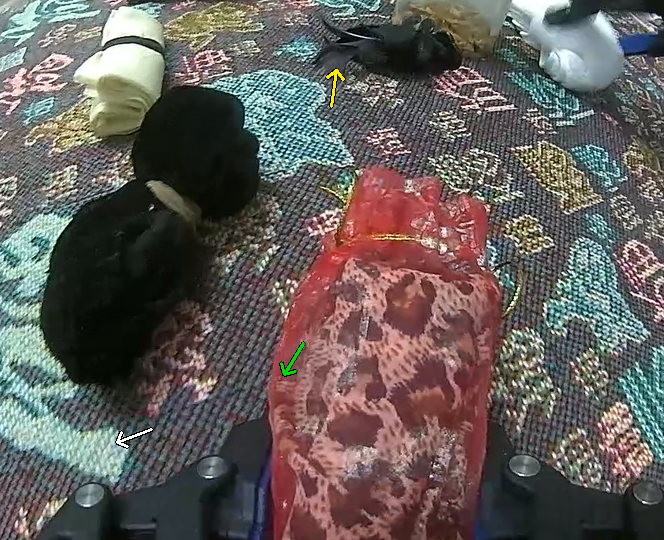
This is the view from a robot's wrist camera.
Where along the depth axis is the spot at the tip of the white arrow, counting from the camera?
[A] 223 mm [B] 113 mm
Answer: [B] 113 mm
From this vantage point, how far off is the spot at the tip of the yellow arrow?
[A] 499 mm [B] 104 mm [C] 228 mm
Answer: [C] 228 mm
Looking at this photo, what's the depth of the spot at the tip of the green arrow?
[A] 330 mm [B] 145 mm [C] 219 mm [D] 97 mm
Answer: [D] 97 mm
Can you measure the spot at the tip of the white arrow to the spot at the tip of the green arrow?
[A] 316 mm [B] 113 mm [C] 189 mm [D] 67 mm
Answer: [D] 67 mm
